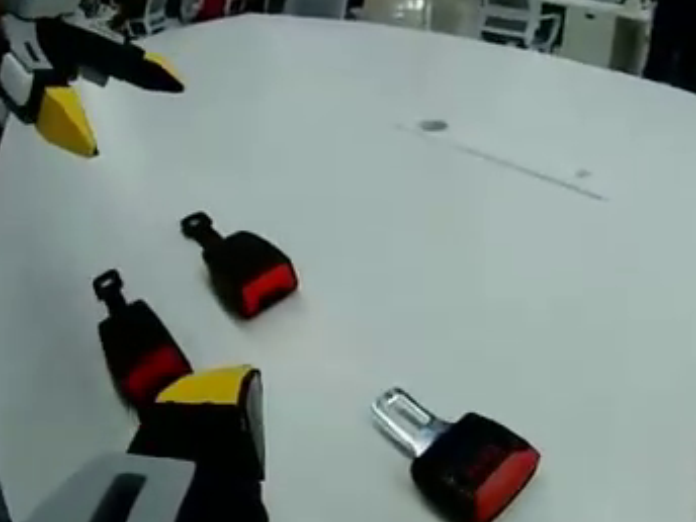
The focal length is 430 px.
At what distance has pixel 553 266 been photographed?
31.6 centimetres

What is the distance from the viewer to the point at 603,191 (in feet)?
1.311

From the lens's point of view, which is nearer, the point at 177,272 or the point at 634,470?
the point at 634,470

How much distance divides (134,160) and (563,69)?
0.915m

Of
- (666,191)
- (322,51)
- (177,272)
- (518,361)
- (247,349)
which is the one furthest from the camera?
(322,51)

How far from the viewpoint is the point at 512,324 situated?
275 millimetres

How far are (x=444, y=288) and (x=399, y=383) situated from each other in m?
0.092

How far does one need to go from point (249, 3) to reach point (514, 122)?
478.8 cm

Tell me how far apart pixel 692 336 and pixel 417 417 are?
0.206 meters

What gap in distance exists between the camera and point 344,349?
27.5 centimetres

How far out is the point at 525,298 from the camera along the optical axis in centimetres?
29.2

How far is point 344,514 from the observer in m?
0.188

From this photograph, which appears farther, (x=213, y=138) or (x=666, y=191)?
(x=213, y=138)

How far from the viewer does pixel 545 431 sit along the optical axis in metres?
0.208

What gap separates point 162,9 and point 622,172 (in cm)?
499.4

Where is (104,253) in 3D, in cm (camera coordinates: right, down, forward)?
(-24.2, 0.4, 37.2)

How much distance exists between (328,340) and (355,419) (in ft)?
0.208

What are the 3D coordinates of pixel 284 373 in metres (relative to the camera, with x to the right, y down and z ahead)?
(-0.042, 0.071, 0.263)

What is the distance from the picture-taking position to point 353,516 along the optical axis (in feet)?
0.613

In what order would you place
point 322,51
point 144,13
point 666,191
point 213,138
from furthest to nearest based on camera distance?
1. point 144,13
2. point 322,51
3. point 213,138
4. point 666,191

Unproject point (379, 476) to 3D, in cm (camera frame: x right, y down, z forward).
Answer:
(0.9, 11.2, 20.4)

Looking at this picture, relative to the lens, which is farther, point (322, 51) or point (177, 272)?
point (322, 51)

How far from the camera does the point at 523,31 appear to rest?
7.445 ft
